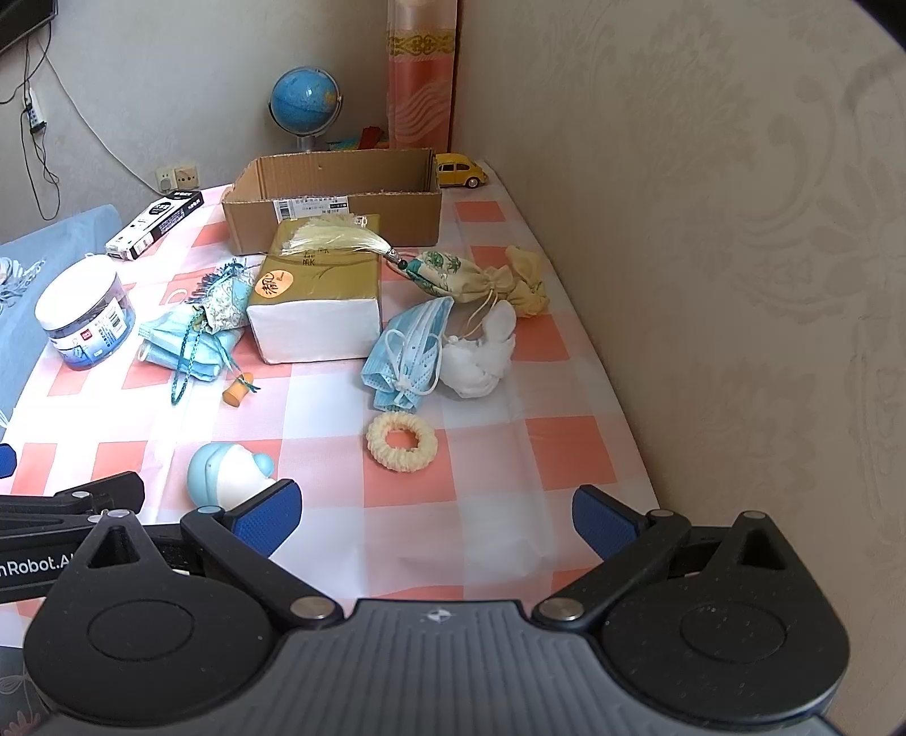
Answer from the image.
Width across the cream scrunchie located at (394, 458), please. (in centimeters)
Close to 4.4 centimeters.

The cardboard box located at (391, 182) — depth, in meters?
The depth is 0.485 meters.

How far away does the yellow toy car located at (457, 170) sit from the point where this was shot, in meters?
That's 0.519 meters.

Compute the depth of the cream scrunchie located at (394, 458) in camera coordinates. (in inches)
Close to 9.9 inches.

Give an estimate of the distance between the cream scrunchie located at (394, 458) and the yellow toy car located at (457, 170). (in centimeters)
approx 43.5 centimeters

